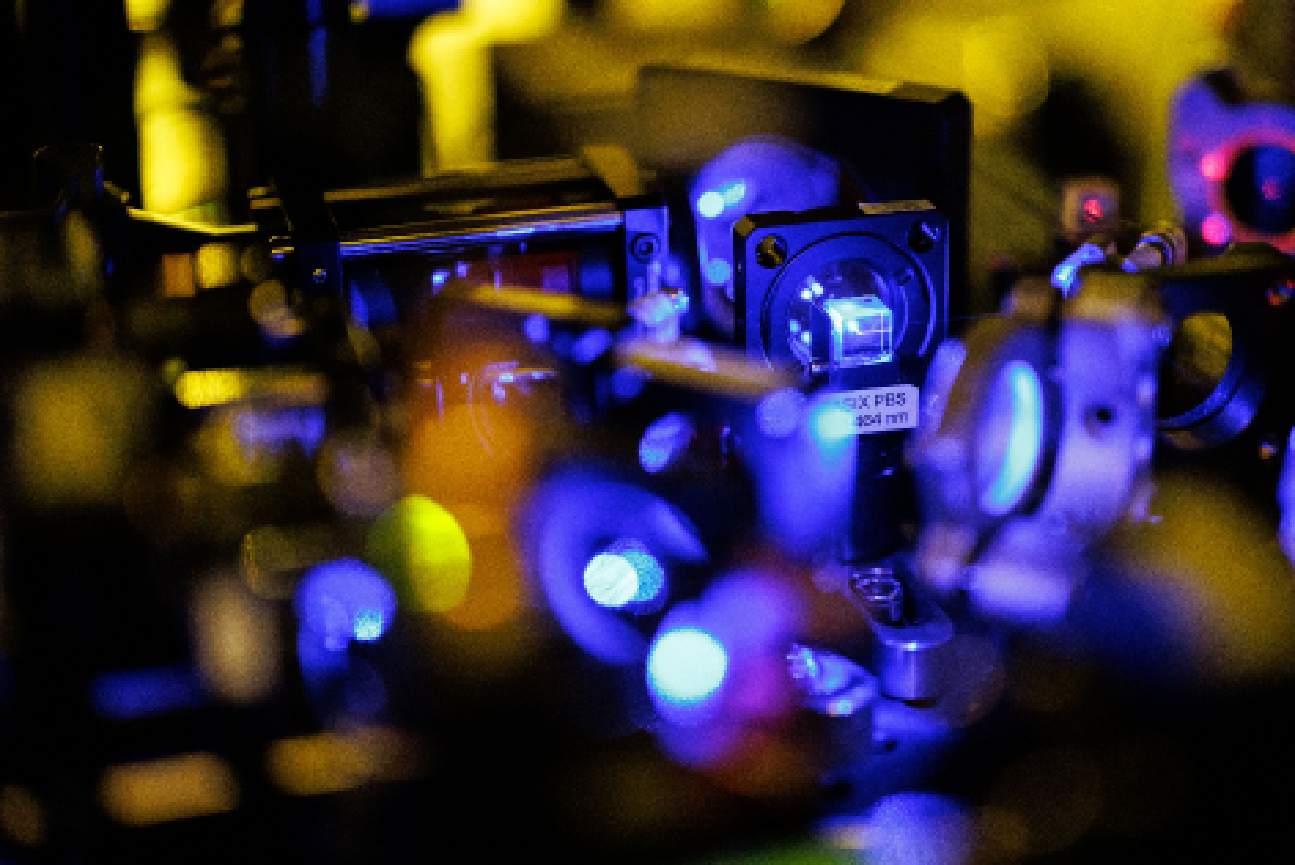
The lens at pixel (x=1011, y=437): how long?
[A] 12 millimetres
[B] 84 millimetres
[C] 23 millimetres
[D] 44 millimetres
[C]
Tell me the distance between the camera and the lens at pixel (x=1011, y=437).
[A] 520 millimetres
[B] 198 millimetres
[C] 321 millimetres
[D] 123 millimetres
[C]
